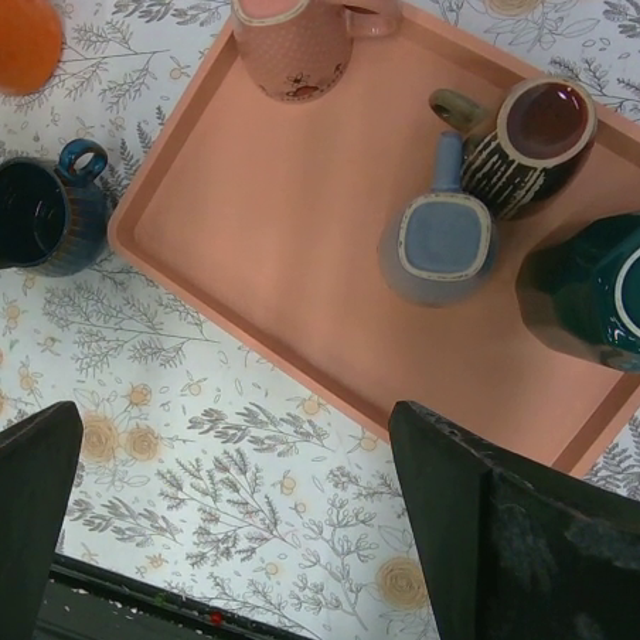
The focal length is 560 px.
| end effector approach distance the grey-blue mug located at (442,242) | 5in |
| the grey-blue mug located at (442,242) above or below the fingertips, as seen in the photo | above |
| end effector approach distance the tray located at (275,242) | 9in |
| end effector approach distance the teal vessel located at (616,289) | 3in |
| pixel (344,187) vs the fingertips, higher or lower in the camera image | higher |
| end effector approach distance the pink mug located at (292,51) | 9in |
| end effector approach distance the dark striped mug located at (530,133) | 6in |
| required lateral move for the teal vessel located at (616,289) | right |
